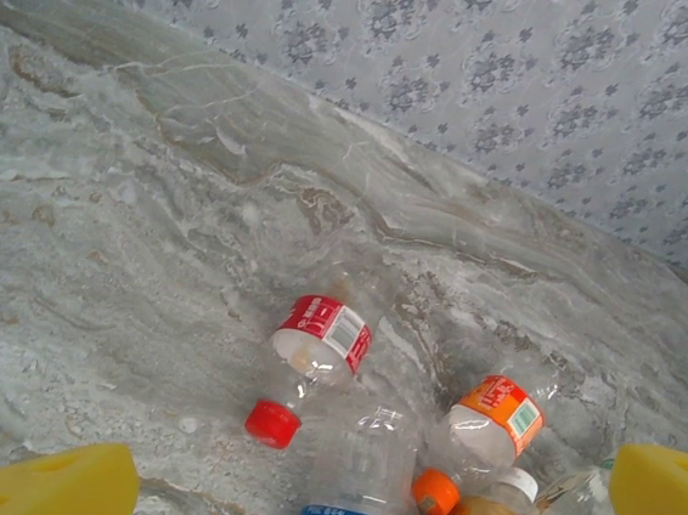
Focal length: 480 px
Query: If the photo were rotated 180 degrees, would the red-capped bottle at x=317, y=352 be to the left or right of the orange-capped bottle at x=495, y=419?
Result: right
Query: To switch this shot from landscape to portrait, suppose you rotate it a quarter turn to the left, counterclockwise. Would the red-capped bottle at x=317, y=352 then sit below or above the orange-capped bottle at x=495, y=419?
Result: below
